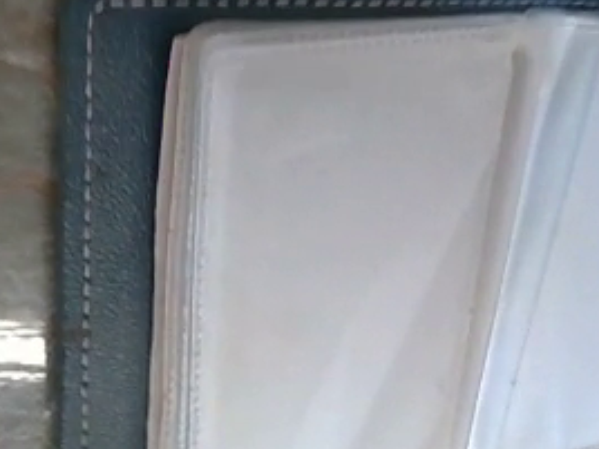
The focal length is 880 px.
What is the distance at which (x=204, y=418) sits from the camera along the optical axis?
0.139 m

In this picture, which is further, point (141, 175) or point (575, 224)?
point (575, 224)

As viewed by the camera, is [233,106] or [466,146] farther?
[466,146]

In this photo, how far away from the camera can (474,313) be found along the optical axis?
157 millimetres

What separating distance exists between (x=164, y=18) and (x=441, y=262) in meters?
0.063

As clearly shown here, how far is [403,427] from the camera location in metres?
0.161

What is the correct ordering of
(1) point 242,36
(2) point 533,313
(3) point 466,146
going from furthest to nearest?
1. (2) point 533,313
2. (3) point 466,146
3. (1) point 242,36

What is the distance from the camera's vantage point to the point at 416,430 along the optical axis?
0.535 ft

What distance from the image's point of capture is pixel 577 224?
16.1 centimetres

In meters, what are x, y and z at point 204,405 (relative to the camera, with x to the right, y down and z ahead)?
(-0.015, 0.028, 0.138)

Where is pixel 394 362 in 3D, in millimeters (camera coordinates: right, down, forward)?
(16, 24, 154)

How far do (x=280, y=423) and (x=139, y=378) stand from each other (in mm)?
24

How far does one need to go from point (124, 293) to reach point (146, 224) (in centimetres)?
1.2

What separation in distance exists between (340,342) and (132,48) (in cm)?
6.0

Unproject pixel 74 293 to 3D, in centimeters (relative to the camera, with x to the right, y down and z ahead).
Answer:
(-3.3, 1.0, 12.8)

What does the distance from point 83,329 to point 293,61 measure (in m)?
0.051

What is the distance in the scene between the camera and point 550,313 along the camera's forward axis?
16.8 centimetres

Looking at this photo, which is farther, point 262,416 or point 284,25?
point 262,416

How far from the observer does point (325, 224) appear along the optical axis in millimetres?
134

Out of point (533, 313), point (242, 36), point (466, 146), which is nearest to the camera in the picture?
point (242, 36)

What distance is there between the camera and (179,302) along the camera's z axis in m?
0.130

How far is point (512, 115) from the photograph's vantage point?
0.143m

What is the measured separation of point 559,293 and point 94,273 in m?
0.087
